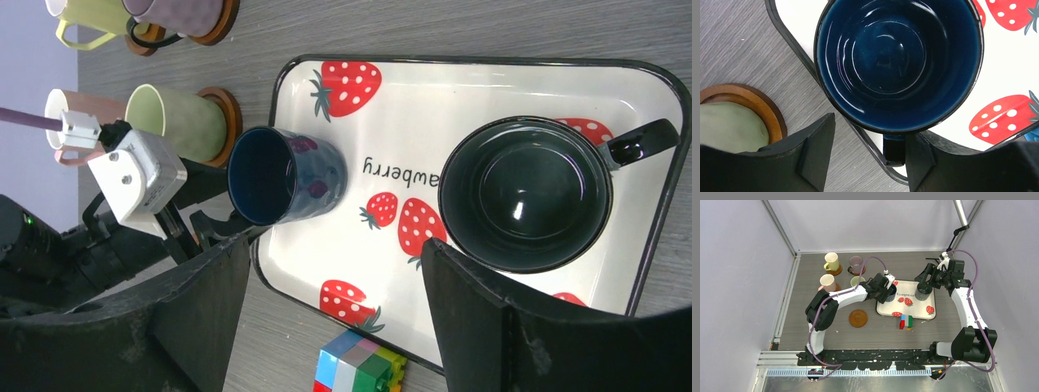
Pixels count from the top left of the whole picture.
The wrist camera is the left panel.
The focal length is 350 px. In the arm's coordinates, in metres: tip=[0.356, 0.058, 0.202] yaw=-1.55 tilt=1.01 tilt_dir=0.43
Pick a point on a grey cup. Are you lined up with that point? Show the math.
Grey cup: at (526, 191)
Spot straight below the gripper: (452, 223)
Offset right in the image: about 0.060 m
Offset up in the image: about 0.026 m
Image right, in the arm's axes = (cos(yaw), sin(yaw)) = (cos(-1.55), sin(-1.55)) = (0.021, -1.000)
Image up, in the arm's axes = (-sin(yaw), cos(yaw)) = (1.000, 0.021)
Move = offset right * image right + offset up * image up = 0.060 * (0.021, -1.000) + 0.026 * (1.000, 0.021) = (0.027, -0.059) m
Goal = tip + move = (0.356, 0.058) + (0.027, -0.059) = (0.383, -0.001) m
Distance to move = sqrt(0.027^2 + (-0.059)^2) = 0.065 m
Lined up (within 0.02 m)? 0.065 >= 0.02, so no
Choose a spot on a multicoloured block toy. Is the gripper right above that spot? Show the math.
Multicoloured block toy: at (354, 368)
Spot straight below the gripper: (452, 223)
Offset right in the image: about -0.070 m
Offset up in the image: about -0.123 m
Image right, in the arm's axes = (cos(yaw), sin(yaw)) = (cos(-1.55), sin(-1.55)) = (0.021, -1.000)
Image up, in the arm's axes = (-sin(yaw), cos(yaw)) = (1.000, 0.021)
Move = offset right * image right + offset up * image up = -0.070 * (0.021, -1.000) + (-0.123) * (1.000, 0.021) = (-0.124, 0.067) m
Goal = tip + move = (0.356, 0.058) + (-0.124, 0.067) = (0.232, 0.125) m
Distance to move = sqrt((-0.124)^2 + 0.067^2) = 0.141 m
Lined up (within 0.02 m)? 0.141 >= 0.02, so no
